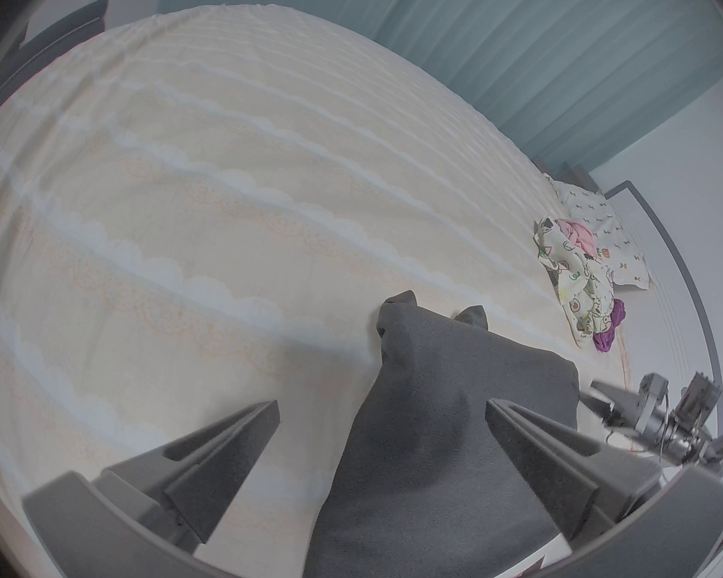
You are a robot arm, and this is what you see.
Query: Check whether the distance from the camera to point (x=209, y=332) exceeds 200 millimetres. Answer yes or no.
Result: No.
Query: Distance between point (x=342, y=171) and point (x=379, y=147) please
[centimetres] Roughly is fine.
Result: ~8 centimetres
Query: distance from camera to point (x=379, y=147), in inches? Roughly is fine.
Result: The depth is 9 inches.
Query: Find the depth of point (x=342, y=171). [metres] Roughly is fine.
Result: Approximately 0.18 metres.
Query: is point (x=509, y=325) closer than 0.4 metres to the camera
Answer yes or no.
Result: Yes.
